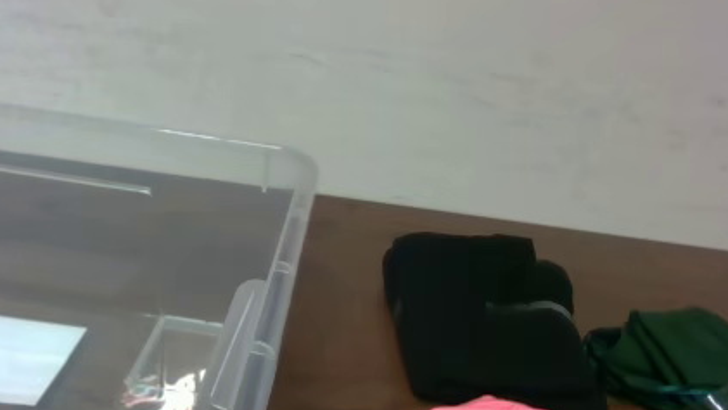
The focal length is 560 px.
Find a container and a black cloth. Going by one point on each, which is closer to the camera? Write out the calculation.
Container: at (90, 236), depth ~ 36.3 cm
Black cloth: at (478, 298), depth ~ 40.1 cm
Comparison: 36.3 < 40.1
Closer: container
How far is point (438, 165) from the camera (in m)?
0.595
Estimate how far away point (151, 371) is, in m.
0.346
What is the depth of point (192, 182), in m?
0.341
